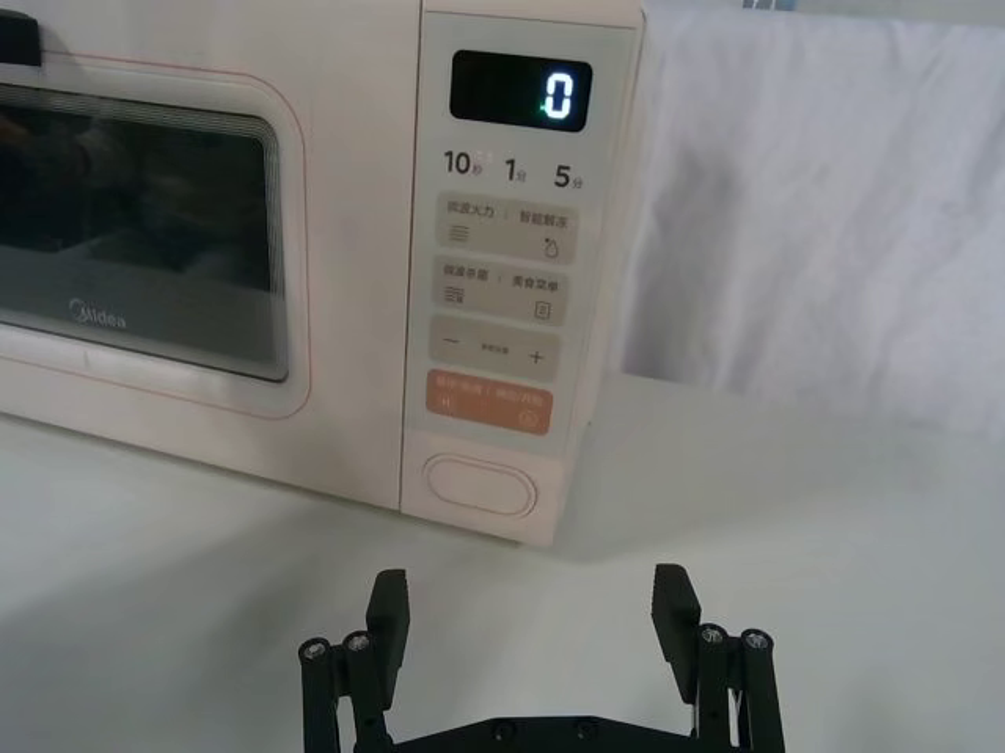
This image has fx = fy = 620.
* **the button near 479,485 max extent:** 5.7 centimetres
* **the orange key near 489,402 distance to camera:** 28.5 centimetres
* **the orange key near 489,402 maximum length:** 5.8 centimetres
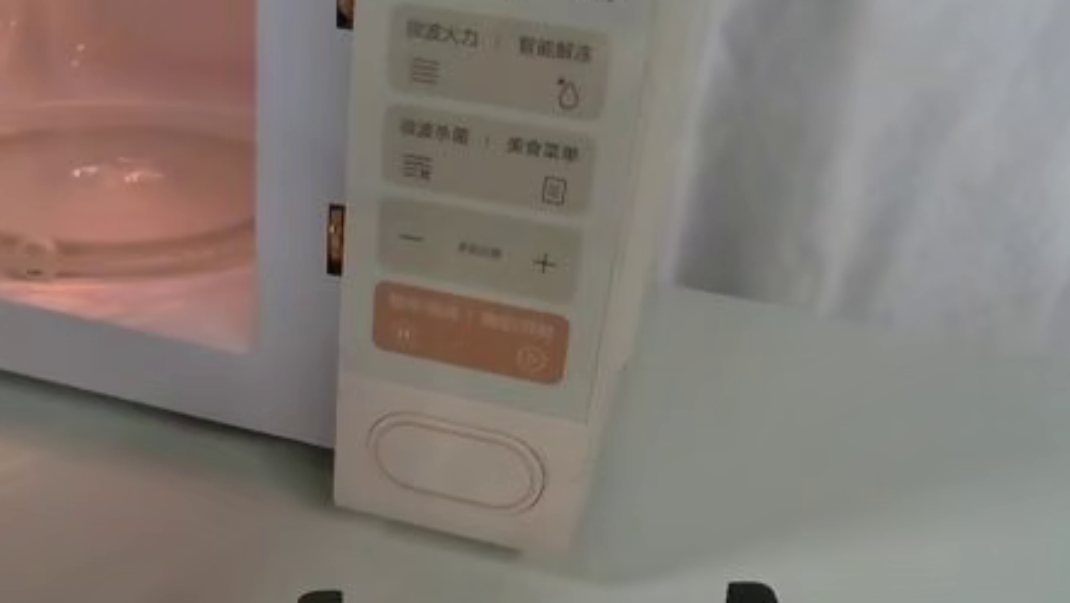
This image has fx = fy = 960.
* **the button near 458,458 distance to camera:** 30.2 centimetres
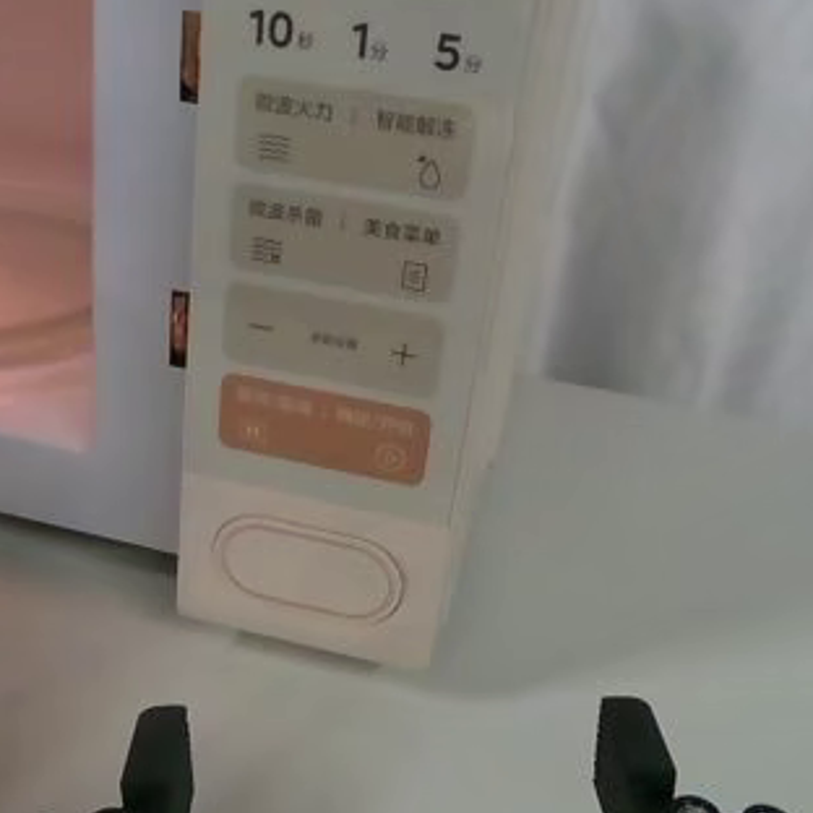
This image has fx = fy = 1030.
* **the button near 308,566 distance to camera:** 30.3 centimetres
